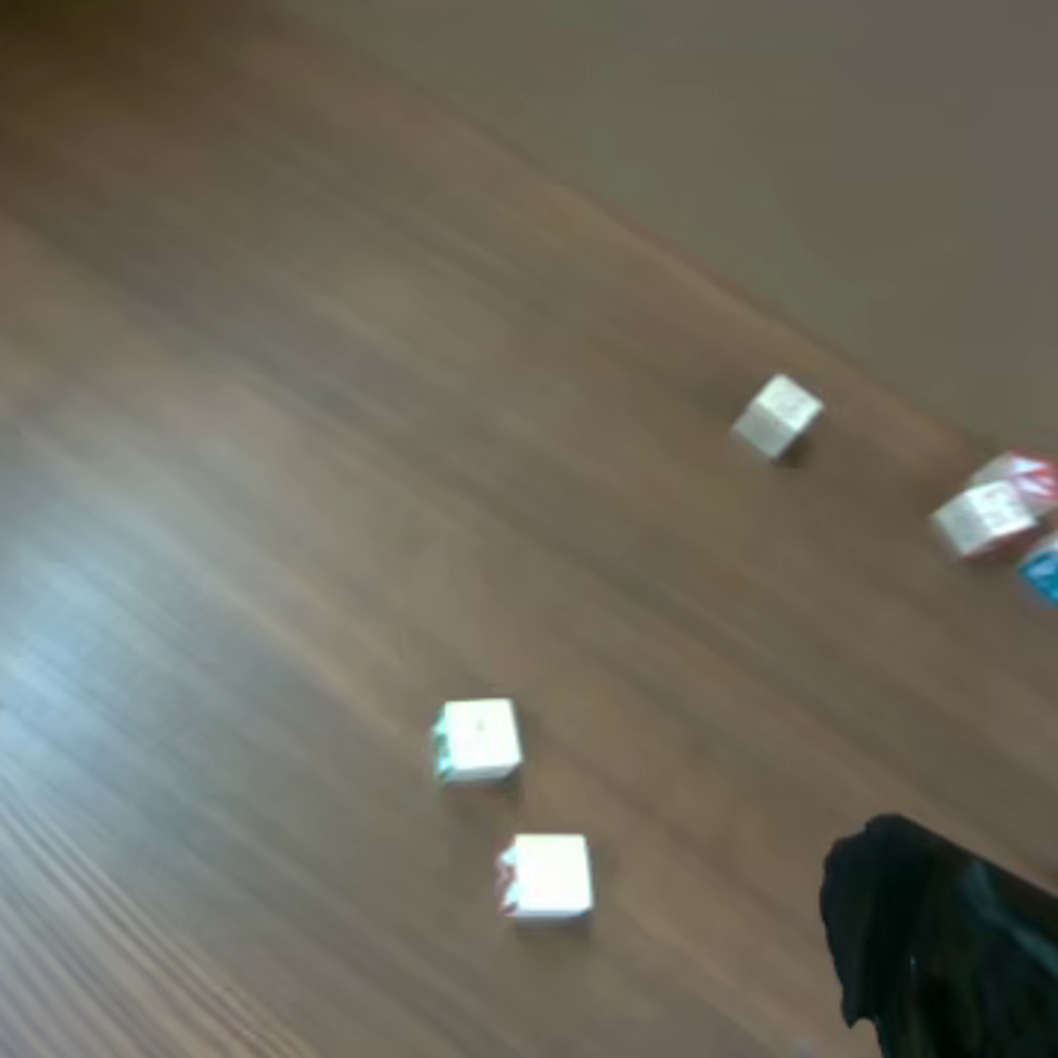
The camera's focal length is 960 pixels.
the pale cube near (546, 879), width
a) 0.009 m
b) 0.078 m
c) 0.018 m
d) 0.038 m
d

